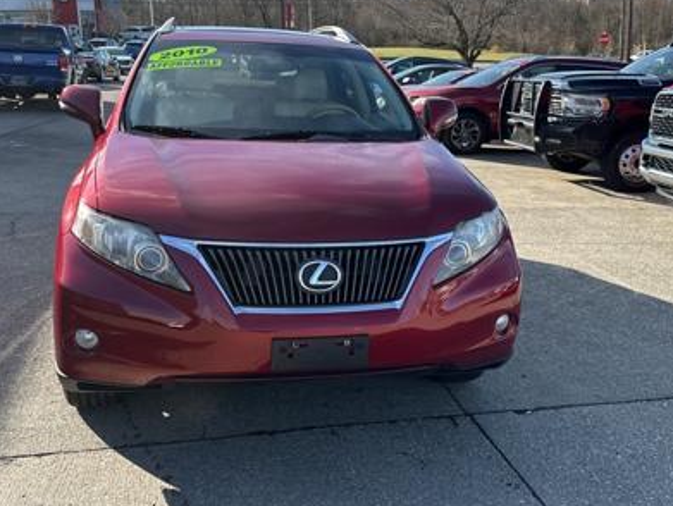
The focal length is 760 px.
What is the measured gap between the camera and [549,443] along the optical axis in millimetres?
3377

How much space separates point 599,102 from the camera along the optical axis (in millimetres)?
8892

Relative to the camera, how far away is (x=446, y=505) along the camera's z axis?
2945 millimetres

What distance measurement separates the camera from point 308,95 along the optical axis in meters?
4.28

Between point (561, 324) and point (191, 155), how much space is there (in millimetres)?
2611

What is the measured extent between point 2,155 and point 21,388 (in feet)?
29.0

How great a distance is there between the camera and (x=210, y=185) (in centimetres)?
307

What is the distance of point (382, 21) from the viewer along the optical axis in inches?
2688

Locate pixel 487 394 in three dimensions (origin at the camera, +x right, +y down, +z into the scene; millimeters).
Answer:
(758, 706, 3836)

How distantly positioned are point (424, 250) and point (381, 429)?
3.24 ft

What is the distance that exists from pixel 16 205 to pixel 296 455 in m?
5.90

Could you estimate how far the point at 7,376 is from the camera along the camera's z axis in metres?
4.00

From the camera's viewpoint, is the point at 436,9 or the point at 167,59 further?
the point at 436,9

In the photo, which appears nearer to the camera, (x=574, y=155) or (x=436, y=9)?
(x=574, y=155)

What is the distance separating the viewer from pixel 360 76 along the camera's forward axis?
15.0 feet

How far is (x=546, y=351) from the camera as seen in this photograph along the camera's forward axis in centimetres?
432

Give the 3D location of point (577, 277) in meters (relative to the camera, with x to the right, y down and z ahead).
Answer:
(1.81, 0.18, 5.70)

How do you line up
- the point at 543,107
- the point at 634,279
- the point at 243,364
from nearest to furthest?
the point at 243,364, the point at 634,279, the point at 543,107

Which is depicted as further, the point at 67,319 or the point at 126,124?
the point at 126,124

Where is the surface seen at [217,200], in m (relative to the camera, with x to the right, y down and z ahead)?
(-0.46, -0.20, 2.95)

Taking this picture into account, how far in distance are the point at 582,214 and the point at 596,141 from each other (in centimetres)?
152

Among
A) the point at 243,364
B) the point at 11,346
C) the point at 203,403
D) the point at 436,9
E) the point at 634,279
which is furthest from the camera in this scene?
the point at 436,9

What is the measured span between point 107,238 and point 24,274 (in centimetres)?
309
